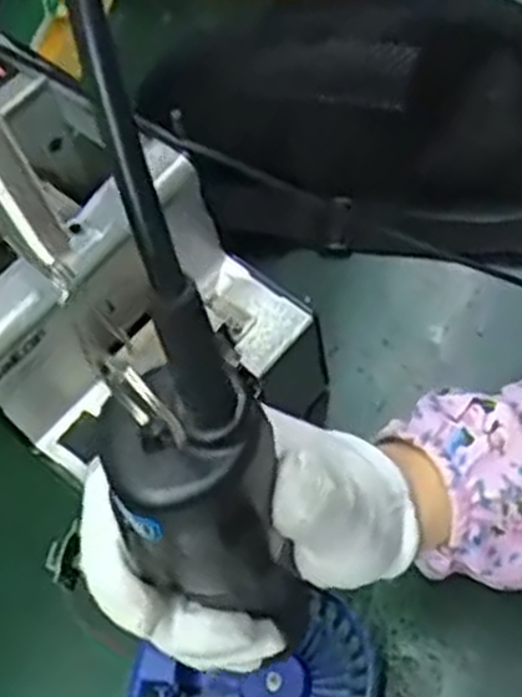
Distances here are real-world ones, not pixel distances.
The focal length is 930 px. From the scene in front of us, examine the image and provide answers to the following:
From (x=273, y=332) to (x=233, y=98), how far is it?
0.503 ft

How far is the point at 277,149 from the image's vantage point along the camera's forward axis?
0.508 m

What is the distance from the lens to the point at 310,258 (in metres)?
0.519

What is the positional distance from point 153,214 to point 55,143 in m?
0.279

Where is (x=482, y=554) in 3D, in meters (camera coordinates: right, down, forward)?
(0.084, 0.078, 0.342)

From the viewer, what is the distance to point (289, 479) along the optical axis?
22.3cm

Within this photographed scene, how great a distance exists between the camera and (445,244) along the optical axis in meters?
0.516

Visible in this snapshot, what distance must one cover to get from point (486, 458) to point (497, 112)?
24.1 cm

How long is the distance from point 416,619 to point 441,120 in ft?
0.855

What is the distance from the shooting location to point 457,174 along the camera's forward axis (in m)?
0.505

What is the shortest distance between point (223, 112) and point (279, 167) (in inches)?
1.61

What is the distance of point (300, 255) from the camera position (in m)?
0.523

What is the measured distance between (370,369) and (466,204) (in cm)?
11.0

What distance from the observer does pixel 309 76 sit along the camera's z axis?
0.491m

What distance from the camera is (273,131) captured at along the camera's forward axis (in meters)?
0.504

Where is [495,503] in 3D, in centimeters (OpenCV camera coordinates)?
(8.4, 5.5, 32.4)

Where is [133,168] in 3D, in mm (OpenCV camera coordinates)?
(-21, -31, 166)

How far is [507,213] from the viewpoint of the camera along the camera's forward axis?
510 mm
